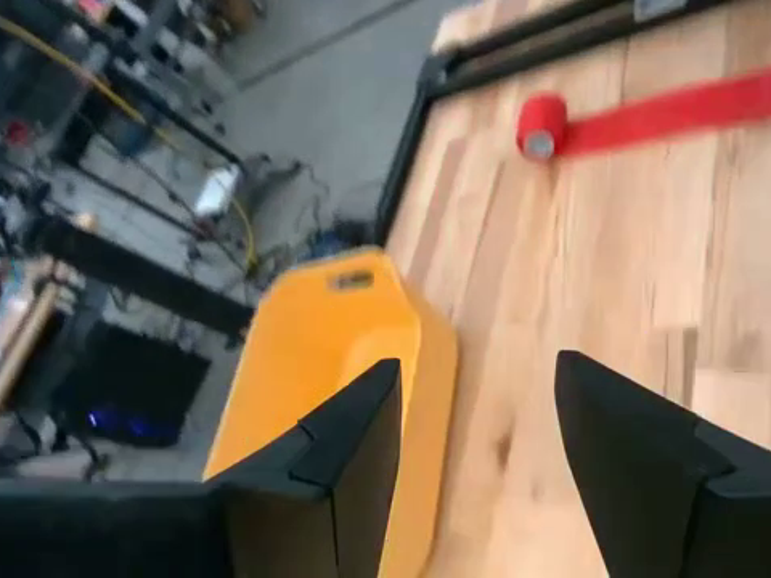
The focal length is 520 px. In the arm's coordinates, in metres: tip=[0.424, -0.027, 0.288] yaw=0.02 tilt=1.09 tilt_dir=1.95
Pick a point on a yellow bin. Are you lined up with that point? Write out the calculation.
Yellow bin: at (341, 320)
Where the gripper would land if it went straight down: (720, 564)
Gap right in the picture ~ -0.283 m
Gap up in the picture ~ 0.247 m
Picture right, in the arm's axes = (cos(yaw), sin(yaw)) = (cos(0.02), sin(0.02)) = (1.000, 0.020)
Picture up, in the arm's axes = (-sin(yaw), cos(yaw)) = (-0.020, 1.000)
Move = gap right * picture right + gap up * picture up = -0.283 * (1.000, 0.020) + 0.247 * (-0.020, 1.000) = (-0.288, 0.241) m
New position = tip + move = (0.424, -0.027) + (-0.288, 0.241) = (0.136, 0.214) m
Distance to move = sqrt((-0.288)**2 + 0.241**2) = 0.376 m
Lined up (within 0.02 m)? 0.376 >= 0.02, so no
